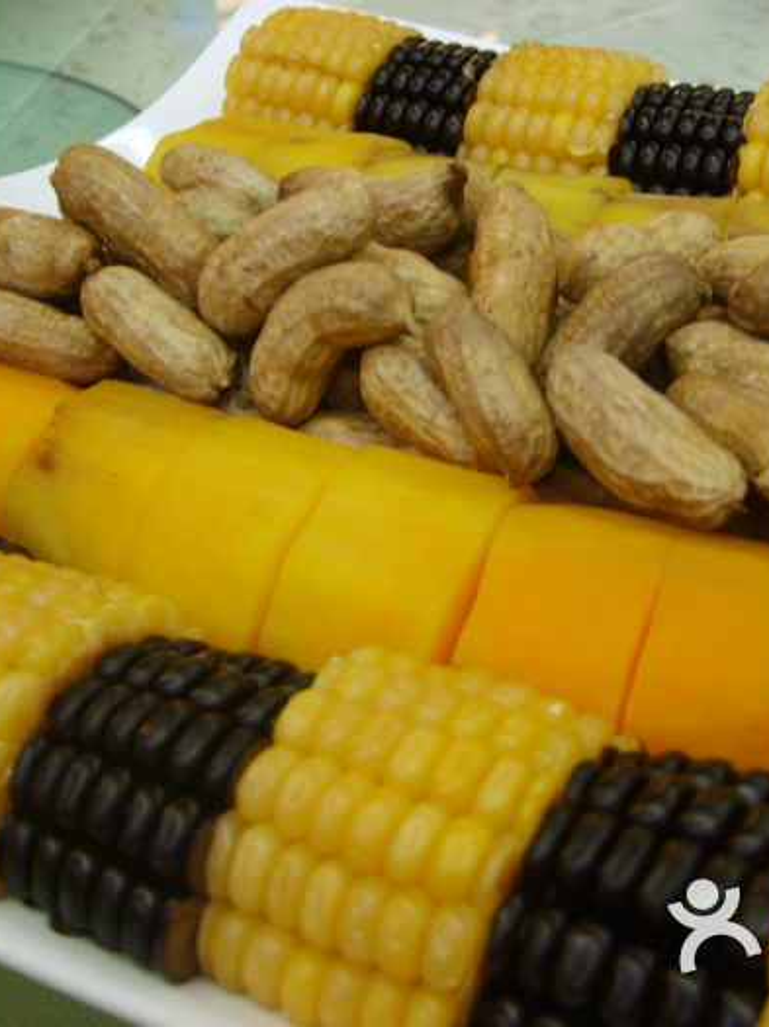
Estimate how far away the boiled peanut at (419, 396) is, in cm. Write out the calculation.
Opposite edges: (405, 337), (471, 467)
Physical size ≈ 2.6 cm
Size in the image = √((471 - 405)² + (467 - 337)²) = 146 px
Focal length ≈ 1390 px
Depth = focal length × physical size / size in the image = 1390 × 2.6 / 146 = 24.8 cm
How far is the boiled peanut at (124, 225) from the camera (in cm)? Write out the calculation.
Opposite edges: (57, 161), (202, 269)
Physical size ≈ 3.8 cm
Size in the image = √((202 - 57)² + (269 - 161)²) = 181 px
Depth = focal length × physical size / size in the image = 1390 × 3.8 / 181 = 29.2 cm
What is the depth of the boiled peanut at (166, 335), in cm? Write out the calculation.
Opposite edges: (84, 281), (226, 392)
Physical size ≈ 3.7 cm
Size in the image = √((226 - 84)² + (392 - 281)²) = 180 px
Depth = focal length × physical size / size in the image = 1390 × 3.7 / 180 = 28.6 cm
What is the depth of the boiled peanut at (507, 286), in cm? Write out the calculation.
Opposite edges: (527, 192), (527, 364)
Physical size ≈ 3.4 cm
Size in the image = 364 - 192 = 172 px
Depth = focal length × physical size / size in the image = 1390 × 3.4 / 172 = 27.5 cm
